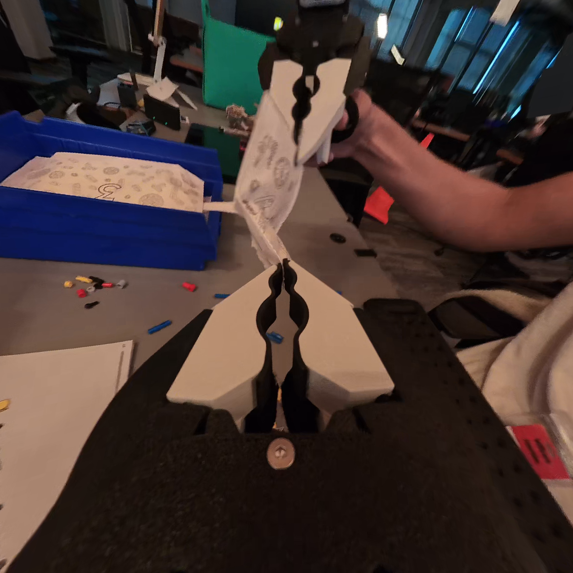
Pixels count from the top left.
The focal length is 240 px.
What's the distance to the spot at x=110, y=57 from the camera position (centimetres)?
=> 100.4 centimetres from the camera.
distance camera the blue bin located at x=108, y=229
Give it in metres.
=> The camera is 0.276 metres from the blue bin located at x=108, y=229.
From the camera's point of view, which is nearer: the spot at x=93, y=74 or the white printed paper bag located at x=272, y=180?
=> The white printed paper bag located at x=272, y=180 is in front.
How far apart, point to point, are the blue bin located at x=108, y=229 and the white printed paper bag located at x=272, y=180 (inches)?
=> roughly 9.1 inches
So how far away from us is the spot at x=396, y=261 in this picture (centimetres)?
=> I'd say 184.7 centimetres.
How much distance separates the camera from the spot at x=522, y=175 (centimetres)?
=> About 152.4 centimetres from the camera.
